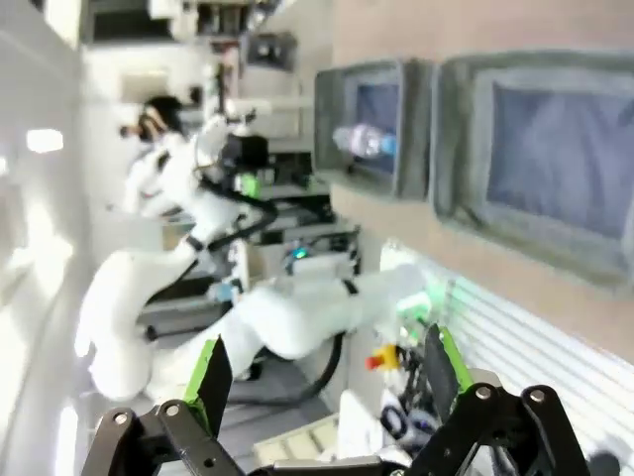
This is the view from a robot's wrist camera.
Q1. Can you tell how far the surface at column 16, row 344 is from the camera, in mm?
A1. 2007 millimetres

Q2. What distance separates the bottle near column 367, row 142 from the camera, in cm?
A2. 62.7 centimetres

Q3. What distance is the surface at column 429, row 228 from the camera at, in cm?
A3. 57.7 centimetres

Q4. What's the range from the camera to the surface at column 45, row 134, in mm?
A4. 3090 millimetres

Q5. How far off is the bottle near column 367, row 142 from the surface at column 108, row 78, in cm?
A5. 524.7 centimetres

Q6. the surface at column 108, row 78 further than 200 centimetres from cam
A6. yep

